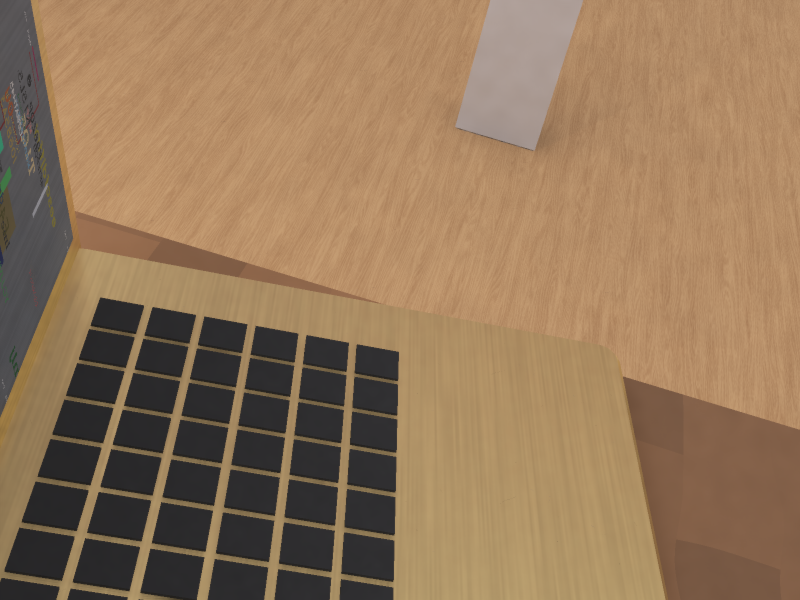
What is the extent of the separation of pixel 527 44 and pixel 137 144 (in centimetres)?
64.5

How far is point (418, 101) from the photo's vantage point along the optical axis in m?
2.204

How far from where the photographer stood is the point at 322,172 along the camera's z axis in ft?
6.365

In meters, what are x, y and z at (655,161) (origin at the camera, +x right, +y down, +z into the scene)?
(0.449, -0.243, 2.219)

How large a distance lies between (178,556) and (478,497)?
104 mm

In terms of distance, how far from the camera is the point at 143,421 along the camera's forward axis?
1.350 feet

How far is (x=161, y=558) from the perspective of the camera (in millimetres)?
368

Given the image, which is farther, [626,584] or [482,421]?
[482,421]

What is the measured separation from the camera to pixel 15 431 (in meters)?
0.397

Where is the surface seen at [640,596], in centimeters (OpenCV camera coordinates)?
(7.6, 9.4, 39.9)

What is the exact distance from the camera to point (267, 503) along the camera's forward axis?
0.395 meters

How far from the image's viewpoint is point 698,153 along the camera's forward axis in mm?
2283

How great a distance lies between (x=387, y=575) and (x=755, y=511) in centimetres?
15.7

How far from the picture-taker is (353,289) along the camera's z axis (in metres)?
1.712

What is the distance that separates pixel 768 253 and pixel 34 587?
1839mm

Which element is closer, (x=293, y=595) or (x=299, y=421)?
(x=293, y=595)

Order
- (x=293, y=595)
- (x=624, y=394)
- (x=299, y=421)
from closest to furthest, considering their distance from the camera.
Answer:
1. (x=293, y=595)
2. (x=299, y=421)
3. (x=624, y=394)

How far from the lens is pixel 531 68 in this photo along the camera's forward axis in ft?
6.770

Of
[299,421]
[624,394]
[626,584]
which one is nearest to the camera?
[626,584]

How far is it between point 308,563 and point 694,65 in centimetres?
238.9

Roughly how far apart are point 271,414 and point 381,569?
7.3 cm

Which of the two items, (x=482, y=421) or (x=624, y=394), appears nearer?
(x=482, y=421)

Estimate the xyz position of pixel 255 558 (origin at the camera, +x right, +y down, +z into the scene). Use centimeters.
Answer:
(-4.3, 7.7, 37.6)
